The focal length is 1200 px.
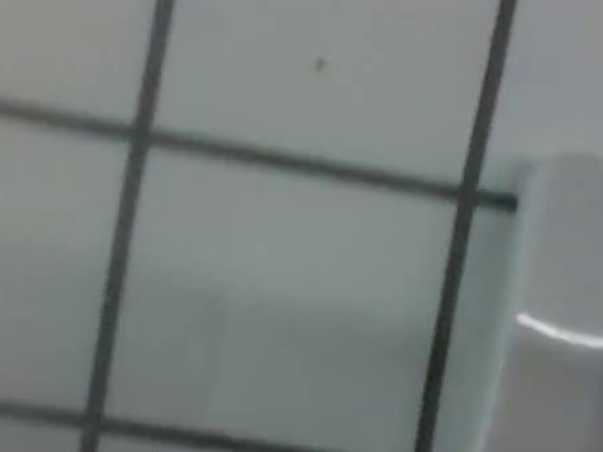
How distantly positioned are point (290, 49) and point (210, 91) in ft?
0.042

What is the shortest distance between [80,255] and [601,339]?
0.077 m

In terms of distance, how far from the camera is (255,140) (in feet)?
0.564

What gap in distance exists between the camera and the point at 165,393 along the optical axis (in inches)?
6.74

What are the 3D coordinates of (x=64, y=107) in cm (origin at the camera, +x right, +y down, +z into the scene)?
(-3.3, -1.7, 16.9)

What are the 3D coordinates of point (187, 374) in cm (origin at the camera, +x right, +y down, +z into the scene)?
(-1.6, 2.1, 17.2)

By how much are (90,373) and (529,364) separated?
0.064 metres

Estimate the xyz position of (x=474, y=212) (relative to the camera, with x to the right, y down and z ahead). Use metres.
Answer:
(0.025, -0.002, 0.175)

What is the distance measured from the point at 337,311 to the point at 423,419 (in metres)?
0.020

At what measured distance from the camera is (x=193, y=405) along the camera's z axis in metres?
0.172

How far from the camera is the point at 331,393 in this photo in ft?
0.569

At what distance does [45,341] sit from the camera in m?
0.170

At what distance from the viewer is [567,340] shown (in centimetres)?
17.7

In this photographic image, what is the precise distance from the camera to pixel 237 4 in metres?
0.171

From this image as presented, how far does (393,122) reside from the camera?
174 millimetres

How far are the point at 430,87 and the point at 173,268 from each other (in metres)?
0.045

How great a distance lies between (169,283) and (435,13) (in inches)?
2.14

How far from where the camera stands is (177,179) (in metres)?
0.171
